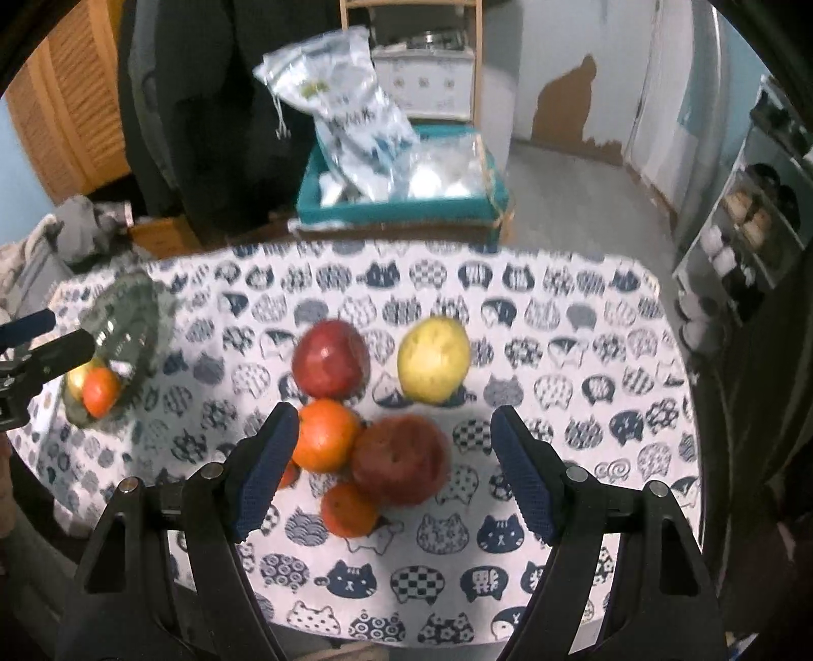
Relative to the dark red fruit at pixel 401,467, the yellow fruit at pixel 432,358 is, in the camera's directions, 3 centimeters to the right, 7 centimeters up and 5 centimeters forward.
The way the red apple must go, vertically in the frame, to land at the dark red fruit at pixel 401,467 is down.
